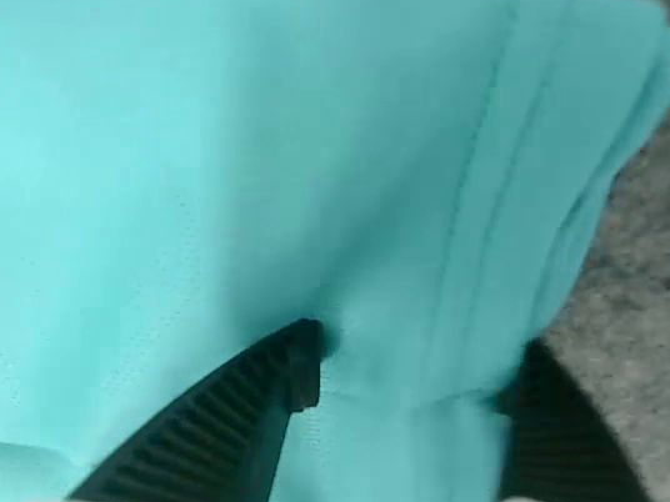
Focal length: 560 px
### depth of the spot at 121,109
Around 9.9 cm

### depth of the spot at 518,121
Around 9.2 cm

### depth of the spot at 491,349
Around 11.1 cm

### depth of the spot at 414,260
Around 10.8 cm

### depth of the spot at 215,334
Around 12.0 cm

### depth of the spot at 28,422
Around 13.7 cm

